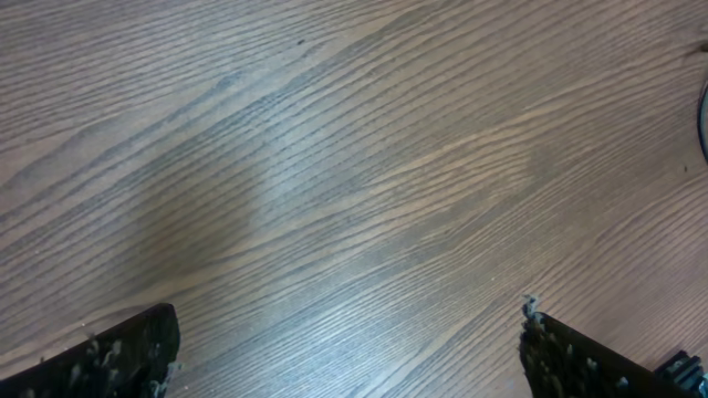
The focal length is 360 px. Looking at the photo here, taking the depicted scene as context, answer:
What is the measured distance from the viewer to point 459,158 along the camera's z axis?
1.091ft

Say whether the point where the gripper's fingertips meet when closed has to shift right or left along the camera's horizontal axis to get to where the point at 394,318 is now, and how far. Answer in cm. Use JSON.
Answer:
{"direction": "right", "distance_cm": 3.6}

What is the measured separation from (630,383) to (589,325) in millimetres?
420

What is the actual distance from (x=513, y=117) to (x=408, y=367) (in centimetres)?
25.9

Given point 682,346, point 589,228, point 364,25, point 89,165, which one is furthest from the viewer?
point 682,346

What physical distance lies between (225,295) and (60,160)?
0.482ft

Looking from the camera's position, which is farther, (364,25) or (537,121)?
(537,121)

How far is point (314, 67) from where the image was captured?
0.940 feet

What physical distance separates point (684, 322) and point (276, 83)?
22.20 inches

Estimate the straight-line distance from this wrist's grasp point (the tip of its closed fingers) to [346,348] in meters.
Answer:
0.24

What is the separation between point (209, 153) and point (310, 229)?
0.10 meters

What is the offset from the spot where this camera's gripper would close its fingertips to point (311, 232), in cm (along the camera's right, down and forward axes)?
(-3.6, -0.6, 20.2)

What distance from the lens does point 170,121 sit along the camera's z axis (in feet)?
0.85

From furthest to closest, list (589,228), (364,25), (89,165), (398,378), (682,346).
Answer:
(682,346) > (589,228) > (398,378) > (364,25) > (89,165)

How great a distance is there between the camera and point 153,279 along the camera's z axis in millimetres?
265

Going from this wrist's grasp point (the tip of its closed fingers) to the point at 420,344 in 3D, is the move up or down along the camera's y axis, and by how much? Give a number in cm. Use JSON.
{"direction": "down", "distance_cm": 10.3}

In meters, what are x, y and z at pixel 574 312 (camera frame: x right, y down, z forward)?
(0.242, 0.125, 0.394)

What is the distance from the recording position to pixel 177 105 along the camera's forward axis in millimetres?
260

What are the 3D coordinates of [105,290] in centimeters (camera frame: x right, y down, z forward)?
(-18.0, 6.5, 25.6)

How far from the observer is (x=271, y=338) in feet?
0.97

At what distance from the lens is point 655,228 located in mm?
420

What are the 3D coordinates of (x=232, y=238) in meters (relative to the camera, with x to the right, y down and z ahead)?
(-0.096, 0.030, 0.279)

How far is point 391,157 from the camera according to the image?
0.31m

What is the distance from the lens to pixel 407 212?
0.32 metres

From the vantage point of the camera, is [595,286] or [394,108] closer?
[394,108]

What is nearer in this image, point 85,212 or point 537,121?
point 85,212

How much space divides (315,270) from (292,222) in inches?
1.78
